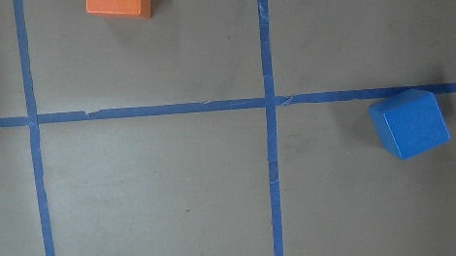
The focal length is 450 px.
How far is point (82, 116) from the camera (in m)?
0.46
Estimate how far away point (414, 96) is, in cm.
42.0
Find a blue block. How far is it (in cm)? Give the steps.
Pixel: (407, 120)
Edges: (397, 94), (422, 152)
Size in the image = √((422 - 397)² + (152 - 94)²) = 63 px
Actual size ≈ 6.1 cm
Distance = focal length · actual size / size in the image = 450 · 6.1 / 63 = 43.6 cm
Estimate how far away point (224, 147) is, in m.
0.47
